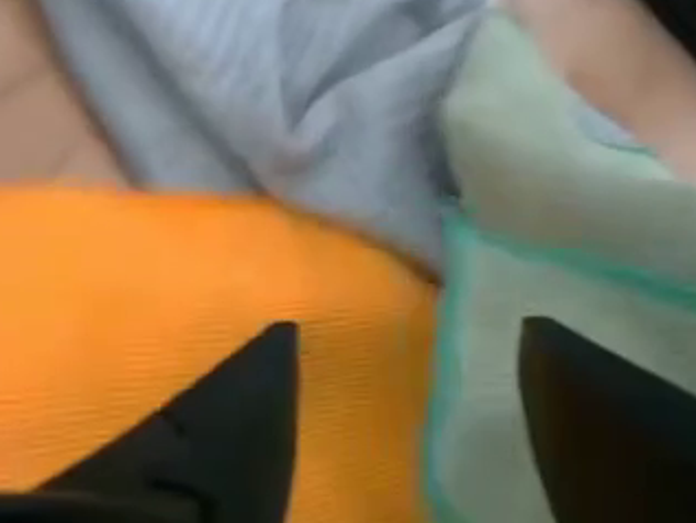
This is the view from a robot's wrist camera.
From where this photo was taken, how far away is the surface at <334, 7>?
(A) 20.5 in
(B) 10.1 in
B
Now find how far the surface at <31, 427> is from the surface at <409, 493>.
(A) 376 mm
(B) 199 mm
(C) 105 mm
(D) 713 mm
C
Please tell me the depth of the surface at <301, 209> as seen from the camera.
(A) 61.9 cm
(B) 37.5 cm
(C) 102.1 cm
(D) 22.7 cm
D
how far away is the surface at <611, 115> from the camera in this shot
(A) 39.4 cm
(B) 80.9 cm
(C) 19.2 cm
A
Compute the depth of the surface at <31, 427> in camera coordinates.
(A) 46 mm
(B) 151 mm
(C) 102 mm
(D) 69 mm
B
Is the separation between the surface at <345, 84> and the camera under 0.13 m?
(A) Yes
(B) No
B
